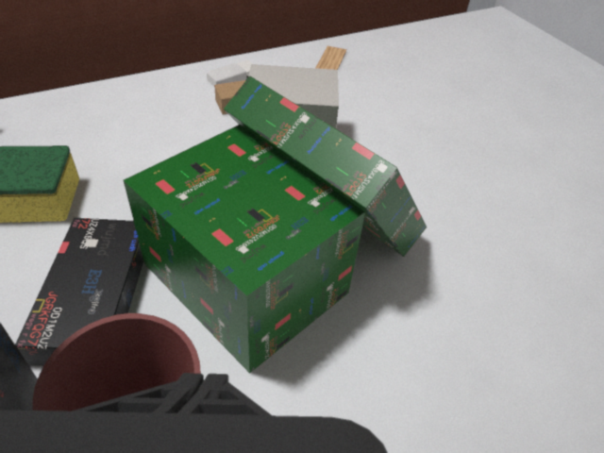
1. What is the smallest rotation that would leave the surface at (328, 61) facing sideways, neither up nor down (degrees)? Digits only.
90
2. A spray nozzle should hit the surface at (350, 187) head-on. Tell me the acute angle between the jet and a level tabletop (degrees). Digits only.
55
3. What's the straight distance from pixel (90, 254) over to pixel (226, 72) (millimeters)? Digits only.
297
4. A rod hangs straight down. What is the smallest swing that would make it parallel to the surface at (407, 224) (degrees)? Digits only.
0
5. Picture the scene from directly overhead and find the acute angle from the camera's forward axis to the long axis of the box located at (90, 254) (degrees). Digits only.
2
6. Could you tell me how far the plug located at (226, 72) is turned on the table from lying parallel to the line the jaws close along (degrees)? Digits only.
39
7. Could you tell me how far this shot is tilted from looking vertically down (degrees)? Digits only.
44
